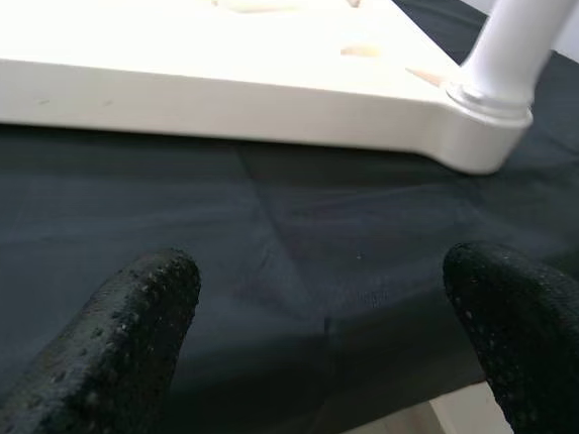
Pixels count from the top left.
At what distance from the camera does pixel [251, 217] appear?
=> 18.9 cm.
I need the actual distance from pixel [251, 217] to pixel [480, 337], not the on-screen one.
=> 12.2 cm.
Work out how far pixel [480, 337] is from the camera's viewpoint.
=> 8.4 cm.
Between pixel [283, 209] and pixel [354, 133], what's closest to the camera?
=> Pixel [283, 209].
